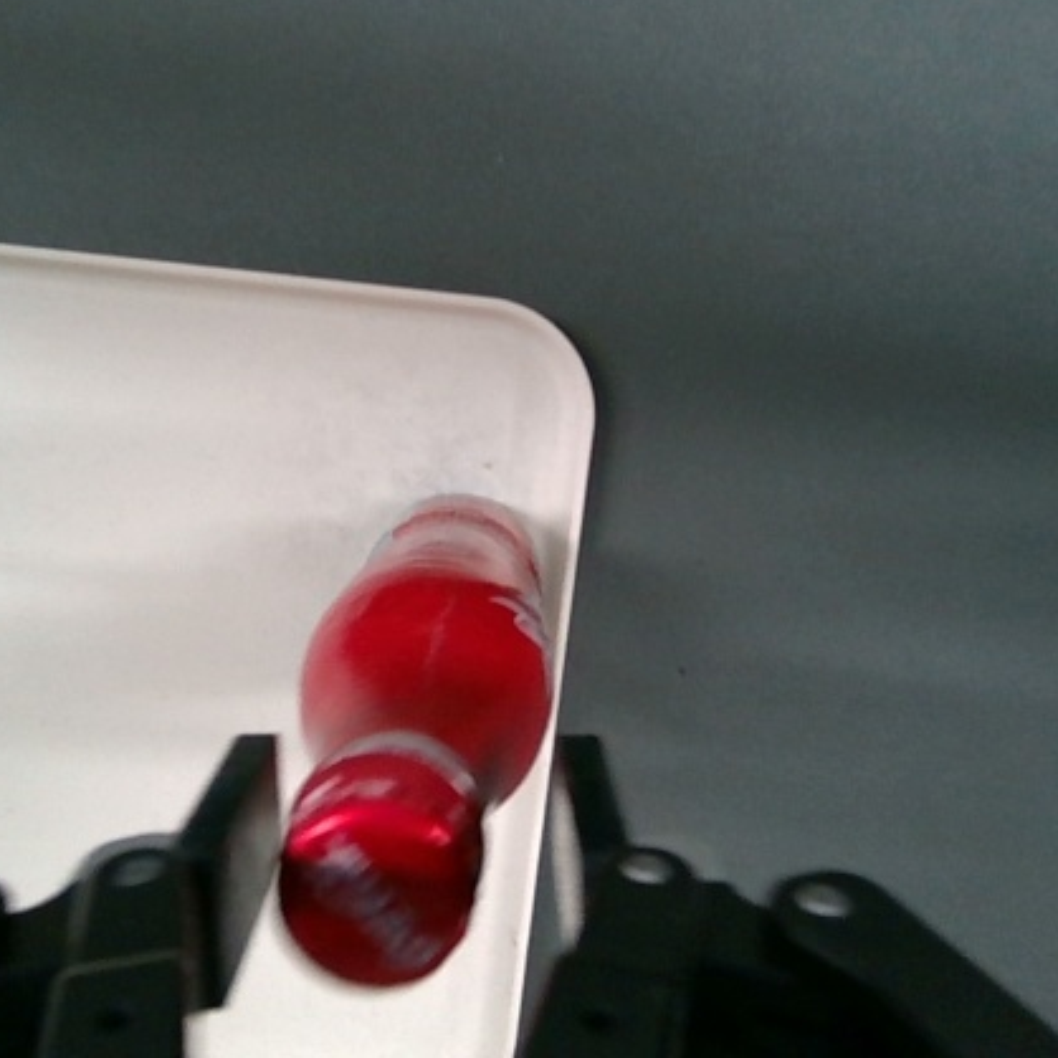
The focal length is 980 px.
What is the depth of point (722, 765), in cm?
31.1
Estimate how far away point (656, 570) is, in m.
0.306
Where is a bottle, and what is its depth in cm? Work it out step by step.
Pixel: (429, 679)
Edge pixels: (304, 727), (535, 753)
Span in the image = √((535 − 304)² + (753 − 727)²) = 232 px
Real span ≈ 4.3 cm
Depth = focal length × real span ÷ span in the image = 980 × 4.3 ÷ 232 = 18.2 cm
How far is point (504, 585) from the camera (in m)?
0.201
